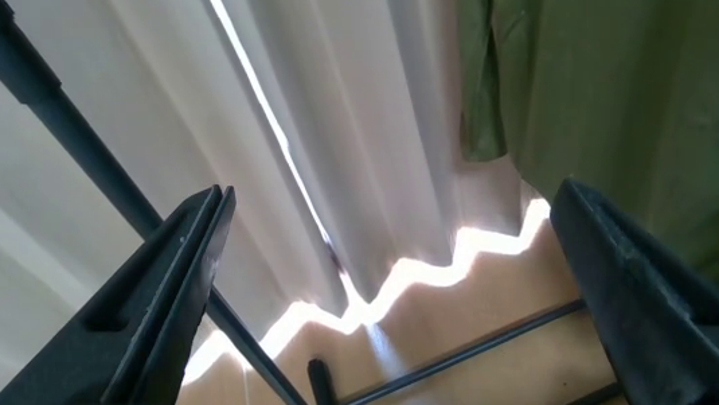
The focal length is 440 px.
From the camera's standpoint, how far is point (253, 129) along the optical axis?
0.59m

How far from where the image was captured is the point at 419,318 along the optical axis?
89.0cm

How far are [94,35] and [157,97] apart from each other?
0.10 metres

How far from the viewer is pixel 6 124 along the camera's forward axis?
1.744 ft

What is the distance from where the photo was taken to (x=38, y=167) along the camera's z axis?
0.58 m

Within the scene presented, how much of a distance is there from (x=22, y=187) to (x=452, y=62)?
2.026ft

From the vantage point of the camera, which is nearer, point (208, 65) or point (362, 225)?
point (208, 65)

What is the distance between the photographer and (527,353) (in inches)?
31.09

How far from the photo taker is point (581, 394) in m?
0.72

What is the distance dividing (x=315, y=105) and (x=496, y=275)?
542 millimetres

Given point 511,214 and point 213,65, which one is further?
point 511,214

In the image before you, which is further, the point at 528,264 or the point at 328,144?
the point at 528,264

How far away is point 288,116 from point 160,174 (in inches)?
8.19

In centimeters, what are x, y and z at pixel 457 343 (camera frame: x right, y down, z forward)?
(19.1, 27.5, 83.7)

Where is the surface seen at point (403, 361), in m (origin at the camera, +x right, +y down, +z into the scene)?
(0.087, 0.310, 0.839)

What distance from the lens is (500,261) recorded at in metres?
0.93

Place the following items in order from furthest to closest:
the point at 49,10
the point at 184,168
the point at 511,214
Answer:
the point at 511,214, the point at 184,168, the point at 49,10

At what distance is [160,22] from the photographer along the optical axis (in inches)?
19.45

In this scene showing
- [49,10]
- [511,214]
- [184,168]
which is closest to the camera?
[49,10]

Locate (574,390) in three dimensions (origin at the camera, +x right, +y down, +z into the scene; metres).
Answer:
(0.368, 0.322, 0.726)

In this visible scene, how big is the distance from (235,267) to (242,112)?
0.33m

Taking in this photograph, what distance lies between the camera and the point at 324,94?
622mm

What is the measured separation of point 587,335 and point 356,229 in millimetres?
471
